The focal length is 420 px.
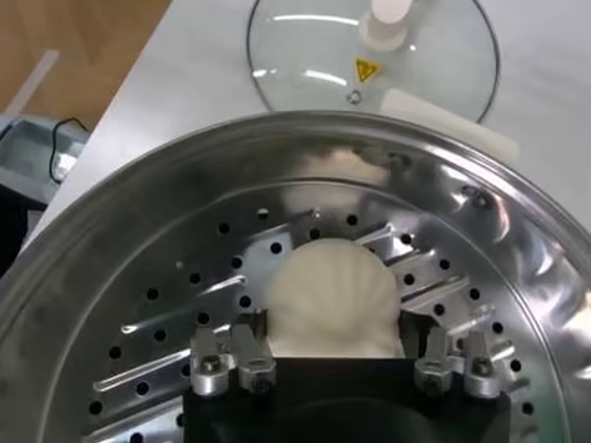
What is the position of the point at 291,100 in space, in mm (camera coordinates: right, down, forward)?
(-4, -125, 430)

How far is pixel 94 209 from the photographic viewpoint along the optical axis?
0.574 ft

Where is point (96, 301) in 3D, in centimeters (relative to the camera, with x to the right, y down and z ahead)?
(-10.5, 4.2, 22.2)

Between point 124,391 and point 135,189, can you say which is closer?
point 135,189

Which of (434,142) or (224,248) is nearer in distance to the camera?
(434,142)

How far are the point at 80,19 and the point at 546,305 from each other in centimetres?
153.2

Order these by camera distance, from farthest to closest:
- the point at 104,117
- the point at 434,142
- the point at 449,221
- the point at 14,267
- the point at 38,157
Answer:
the point at 38,157 → the point at 104,117 → the point at 449,221 → the point at 434,142 → the point at 14,267

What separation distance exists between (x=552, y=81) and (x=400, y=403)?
1.526ft

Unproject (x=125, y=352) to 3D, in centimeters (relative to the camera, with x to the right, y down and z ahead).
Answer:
(-9.1, 7.1, 22.6)

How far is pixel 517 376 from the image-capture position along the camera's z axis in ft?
0.738

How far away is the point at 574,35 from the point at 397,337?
1.541ft

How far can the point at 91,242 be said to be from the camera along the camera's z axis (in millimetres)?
189

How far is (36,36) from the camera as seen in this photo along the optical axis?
4.288ft

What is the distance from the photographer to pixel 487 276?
9.40 inches

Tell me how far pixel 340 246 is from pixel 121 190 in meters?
0.120

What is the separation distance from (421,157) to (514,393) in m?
0.141

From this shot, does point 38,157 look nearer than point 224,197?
No

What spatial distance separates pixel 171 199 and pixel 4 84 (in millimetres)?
1372

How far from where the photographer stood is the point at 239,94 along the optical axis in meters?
0.435

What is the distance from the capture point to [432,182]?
221 millimetres

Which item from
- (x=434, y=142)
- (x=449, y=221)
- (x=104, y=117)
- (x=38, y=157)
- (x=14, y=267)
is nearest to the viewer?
(x=14, y=267)

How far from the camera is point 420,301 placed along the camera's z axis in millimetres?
237

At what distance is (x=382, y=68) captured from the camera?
0.437m
